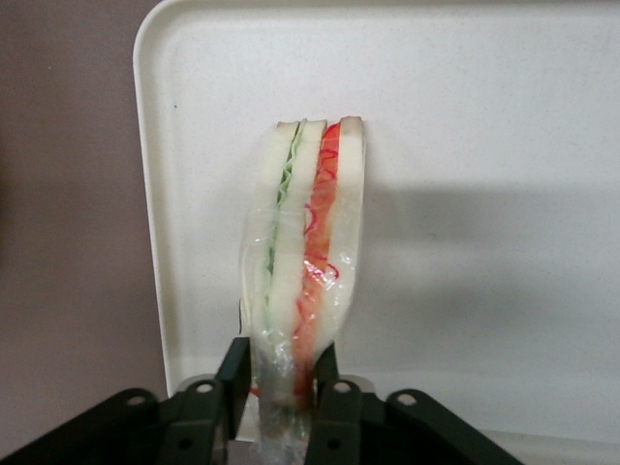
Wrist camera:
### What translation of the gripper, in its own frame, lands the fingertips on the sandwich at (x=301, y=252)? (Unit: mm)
8 to the right, 49 up, 10 back

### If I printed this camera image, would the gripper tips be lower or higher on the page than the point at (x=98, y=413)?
higher

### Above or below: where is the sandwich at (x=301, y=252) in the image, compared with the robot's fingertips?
above

